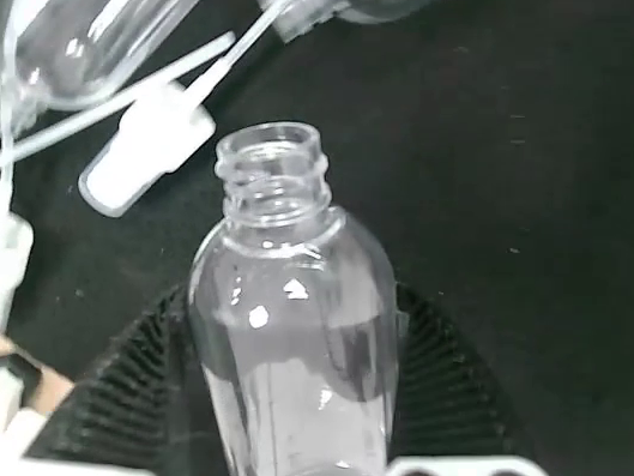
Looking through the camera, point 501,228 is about 20.1 cm away.
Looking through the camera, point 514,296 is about 21.2 cm away.
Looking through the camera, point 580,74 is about 18.3 cm away.
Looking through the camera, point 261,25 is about 16.6 cm away.
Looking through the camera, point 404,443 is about 8.8 cm away.
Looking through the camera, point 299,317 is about 11.1 cm away.
